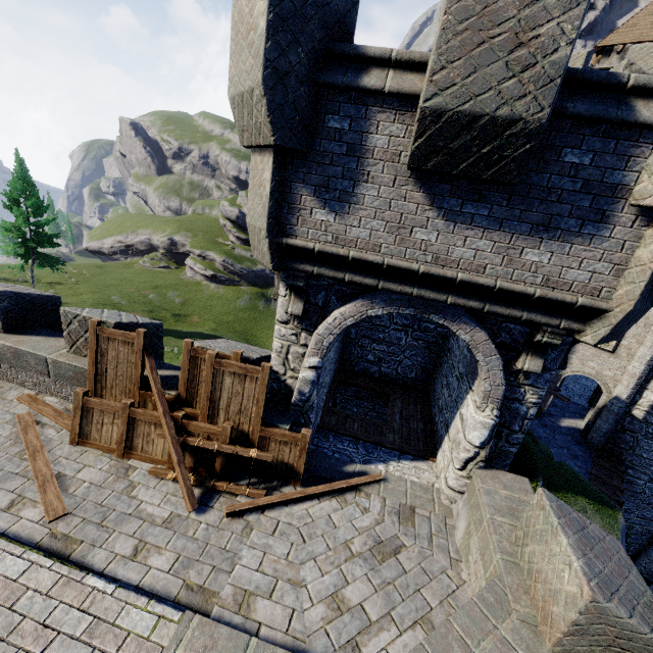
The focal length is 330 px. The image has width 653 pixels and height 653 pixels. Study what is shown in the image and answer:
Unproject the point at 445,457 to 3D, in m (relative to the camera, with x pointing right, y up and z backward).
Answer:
(2.46, -2.71, -6.75)

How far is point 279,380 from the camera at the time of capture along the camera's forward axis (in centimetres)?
661

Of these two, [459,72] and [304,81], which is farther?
[304,81]

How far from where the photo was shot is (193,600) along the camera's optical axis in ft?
14.1

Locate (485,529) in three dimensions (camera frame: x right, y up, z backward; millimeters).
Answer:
(2430, -3102, -5000)

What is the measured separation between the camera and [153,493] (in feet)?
18.3

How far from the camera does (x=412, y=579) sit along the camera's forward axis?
196 inches

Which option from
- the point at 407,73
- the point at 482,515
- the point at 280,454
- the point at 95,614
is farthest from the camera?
the point at 280,454

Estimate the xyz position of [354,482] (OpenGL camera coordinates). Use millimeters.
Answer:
(544, -3018, -6332)

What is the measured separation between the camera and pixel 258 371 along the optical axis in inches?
229

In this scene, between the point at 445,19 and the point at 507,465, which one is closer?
the point at 445,19

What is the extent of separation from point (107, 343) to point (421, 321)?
7.76 meters

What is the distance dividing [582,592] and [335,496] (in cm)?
379

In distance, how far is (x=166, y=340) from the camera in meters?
35.9

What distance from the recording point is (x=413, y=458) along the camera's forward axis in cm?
746

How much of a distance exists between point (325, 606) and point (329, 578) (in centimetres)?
36

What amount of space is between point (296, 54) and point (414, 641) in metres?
7.62

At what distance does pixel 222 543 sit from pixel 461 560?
389 cm

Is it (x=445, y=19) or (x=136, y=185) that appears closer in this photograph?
(x=445, y=19)

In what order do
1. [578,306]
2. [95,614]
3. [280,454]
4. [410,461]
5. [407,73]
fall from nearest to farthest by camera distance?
[95,614] → [407,73] → [578,306] → [280,454] → [410,461]

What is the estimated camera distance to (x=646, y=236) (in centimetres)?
404

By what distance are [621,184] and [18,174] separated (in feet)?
141

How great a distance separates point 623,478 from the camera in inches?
607
